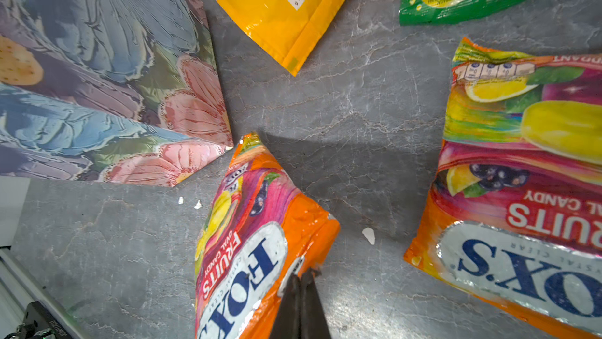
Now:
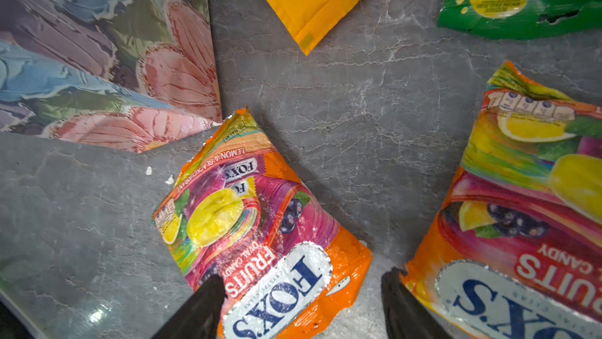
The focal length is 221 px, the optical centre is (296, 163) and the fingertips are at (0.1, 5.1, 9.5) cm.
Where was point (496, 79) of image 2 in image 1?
[459, 56]
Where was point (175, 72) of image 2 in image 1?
[189, 110]
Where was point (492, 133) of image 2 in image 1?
[462, 102]
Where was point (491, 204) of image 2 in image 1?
[473, 164]
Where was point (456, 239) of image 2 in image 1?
[448, 205]
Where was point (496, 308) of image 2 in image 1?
[498, 263]
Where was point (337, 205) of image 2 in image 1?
[340, 199]
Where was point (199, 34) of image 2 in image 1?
[208, 79]
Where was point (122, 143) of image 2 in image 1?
[158, 179]
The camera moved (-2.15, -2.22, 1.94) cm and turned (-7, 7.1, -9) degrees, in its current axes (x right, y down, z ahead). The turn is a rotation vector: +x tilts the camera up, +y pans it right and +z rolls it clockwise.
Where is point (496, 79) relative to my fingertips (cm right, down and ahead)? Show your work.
In image 1: (459, 56)
Lens distortion: small
With the camera's turn undone = (459, 56) rotated by (7, -7.1, 9) degrees = (444, 56)
Disparity in x = 444 − 496 = -52 px
Pixels from centre = 444 − 296 = 148 px
Depth = (focal length × move right − pixels from centre × move ahead) ÷ disparity = (221 × (-2.15) − 148 × 1.94) ÷ (-52) = (-475.15 − 287.12) ÷ (-52) = -762.27 ÷ (-52) = 14.7 cm
Right of the camera ≈ 13.3 cm
Down from the camera ≈ -5.2 cm
From the fingertips = (right, down, depth) − fingertips = (13.3, -5.2, 14.7) − (0.1, 5.1, 9.5) = (13.2, -10.3, 5.2) cm
Would closing now pinch that exact spot? no
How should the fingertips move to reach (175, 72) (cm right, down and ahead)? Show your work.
In image 1: (189, 110)
Lens distortion: small, but non-square pixels can throw off triangulation
Estimated depth ≈ 17.1 cm
Right of the camera ≈ -9.5 cm
Down from the camera ≈ -6.6 cm
From the fingertips = (right, down, depth) − fingertips = (-9.5, -6.6, 17.1) − (0.1, 5.1, 9.5) = (-9.6, -11.7, 7.6) cm
Would closing now pinch that exact spot? no
